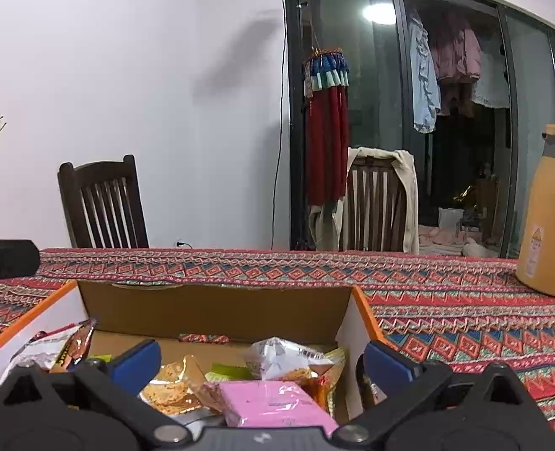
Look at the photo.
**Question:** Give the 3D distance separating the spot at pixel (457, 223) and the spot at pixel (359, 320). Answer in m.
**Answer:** About 3.67 metres.

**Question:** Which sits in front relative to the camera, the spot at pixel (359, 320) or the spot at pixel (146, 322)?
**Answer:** The spot at pixel (359, 320).

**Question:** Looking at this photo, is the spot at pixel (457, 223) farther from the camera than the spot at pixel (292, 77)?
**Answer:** Yep.

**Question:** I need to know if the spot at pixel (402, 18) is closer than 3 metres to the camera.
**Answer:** Yep.

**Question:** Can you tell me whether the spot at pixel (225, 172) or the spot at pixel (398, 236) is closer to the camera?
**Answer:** The spot at pixel (398, 236).

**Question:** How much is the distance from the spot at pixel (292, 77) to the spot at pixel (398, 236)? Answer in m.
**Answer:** About 1.06 metres.

